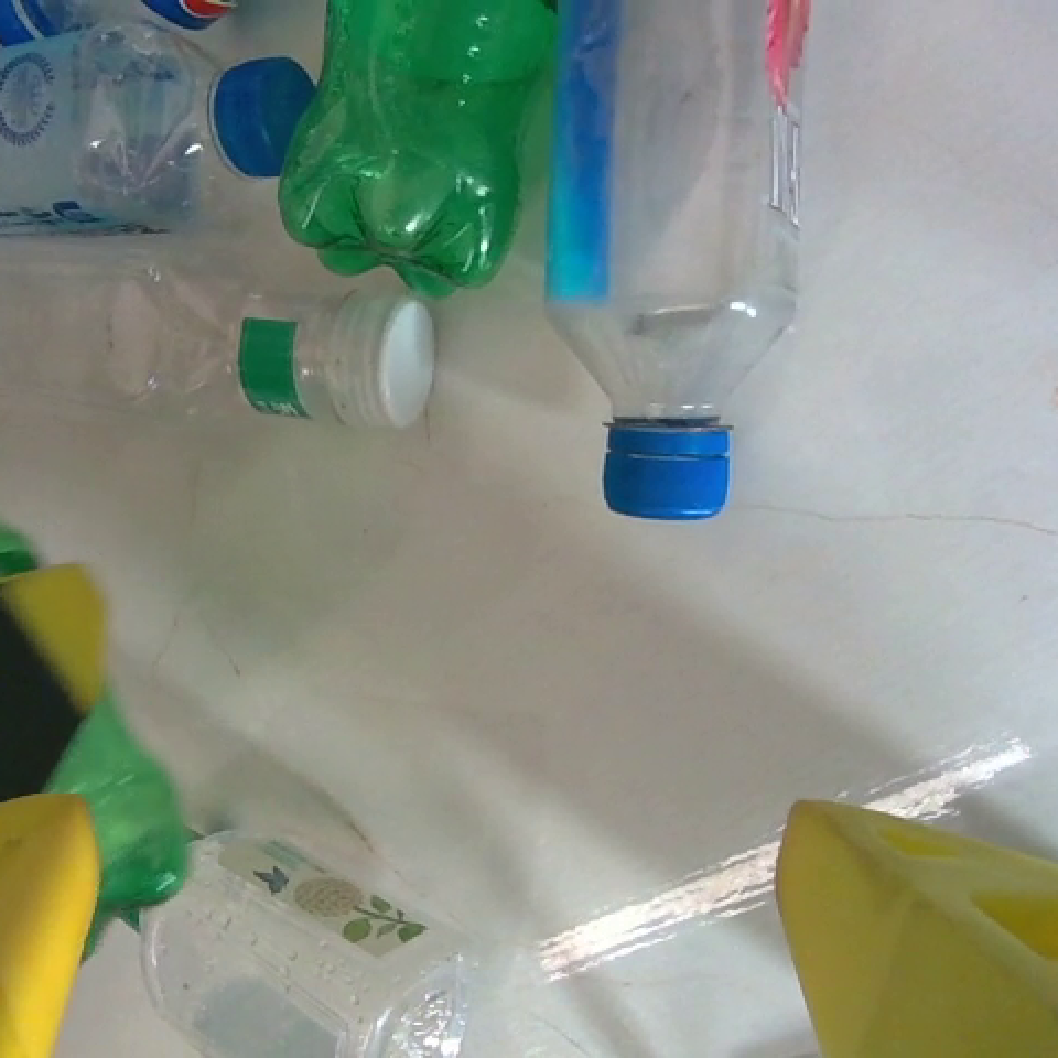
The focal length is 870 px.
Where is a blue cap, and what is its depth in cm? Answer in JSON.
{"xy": [668, 472], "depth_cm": 20.4}
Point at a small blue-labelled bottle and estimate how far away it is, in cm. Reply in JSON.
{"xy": [78, 146], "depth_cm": 26.3}
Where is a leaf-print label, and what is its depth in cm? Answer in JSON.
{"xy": [329, 898], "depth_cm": 27.6}
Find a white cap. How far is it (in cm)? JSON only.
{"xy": [404, 362], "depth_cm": 25.1}
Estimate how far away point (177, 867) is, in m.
0.221
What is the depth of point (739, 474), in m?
0.236
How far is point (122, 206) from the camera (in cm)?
26.7
